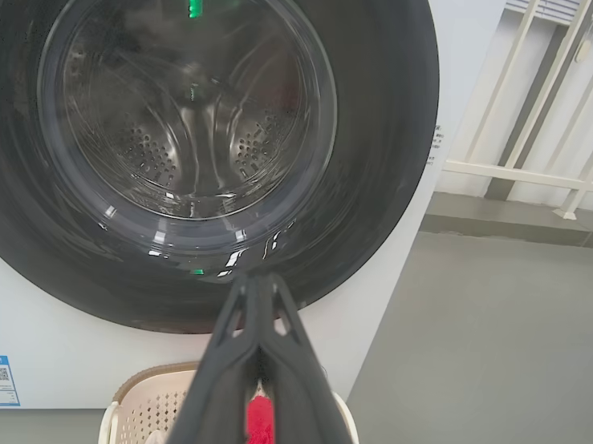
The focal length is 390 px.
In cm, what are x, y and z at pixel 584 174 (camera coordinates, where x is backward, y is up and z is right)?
(-160.0, 18.3, 111.2)

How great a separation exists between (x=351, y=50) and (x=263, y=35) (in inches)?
3.61

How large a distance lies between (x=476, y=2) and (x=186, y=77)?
0.975 ft

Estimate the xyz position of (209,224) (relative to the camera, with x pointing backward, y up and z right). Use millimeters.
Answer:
(-503, -4, -114)

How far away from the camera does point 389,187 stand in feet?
1.51

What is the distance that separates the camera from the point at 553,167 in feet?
5.22

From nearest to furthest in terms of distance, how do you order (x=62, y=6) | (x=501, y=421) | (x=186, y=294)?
(x=62, y=6), (x=186, y=294), (x=501, y=421)

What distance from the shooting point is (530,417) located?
854 mm

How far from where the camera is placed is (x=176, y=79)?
0.43 m

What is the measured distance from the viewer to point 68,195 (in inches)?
16.50

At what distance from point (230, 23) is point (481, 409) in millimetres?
871

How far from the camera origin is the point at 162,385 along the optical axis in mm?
517

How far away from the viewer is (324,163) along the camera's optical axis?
0.48 metres

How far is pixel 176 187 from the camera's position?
1.586 feet

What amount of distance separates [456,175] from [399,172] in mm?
1291

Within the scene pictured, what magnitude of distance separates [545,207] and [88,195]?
72.12 inches

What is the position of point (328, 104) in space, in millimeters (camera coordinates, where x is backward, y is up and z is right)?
(-447, 130, 35)

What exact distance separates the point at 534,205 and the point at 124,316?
1765 millimetres

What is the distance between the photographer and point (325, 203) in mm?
494

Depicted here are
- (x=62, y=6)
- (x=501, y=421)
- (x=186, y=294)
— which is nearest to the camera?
(x=62, y=6)

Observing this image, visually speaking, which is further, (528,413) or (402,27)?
(528,413)

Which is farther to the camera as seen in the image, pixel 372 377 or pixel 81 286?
pixel 372 377
